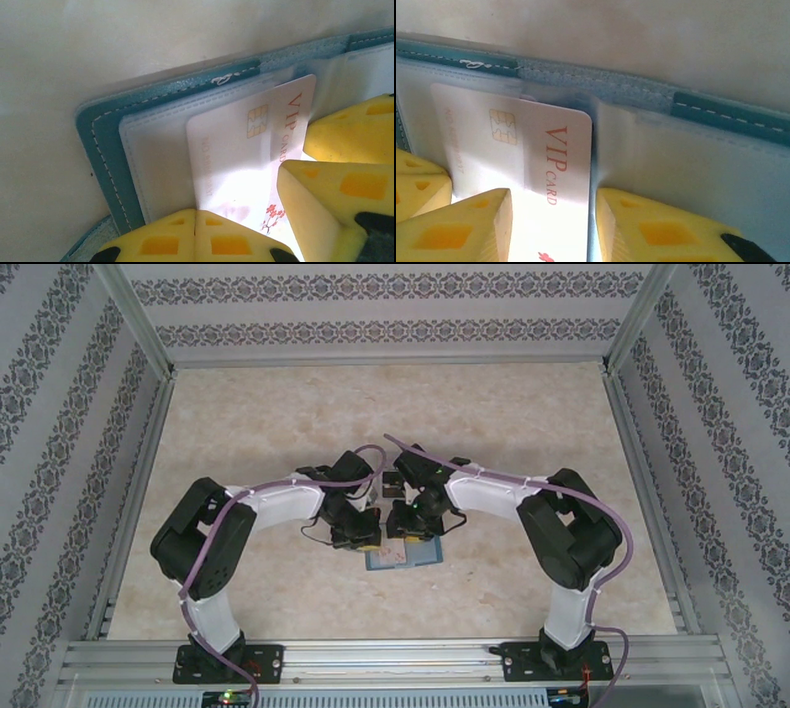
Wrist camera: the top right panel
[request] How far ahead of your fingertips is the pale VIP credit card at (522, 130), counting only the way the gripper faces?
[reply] Approximately 0.3 inches.
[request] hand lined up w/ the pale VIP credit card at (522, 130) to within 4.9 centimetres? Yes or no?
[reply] Yes.
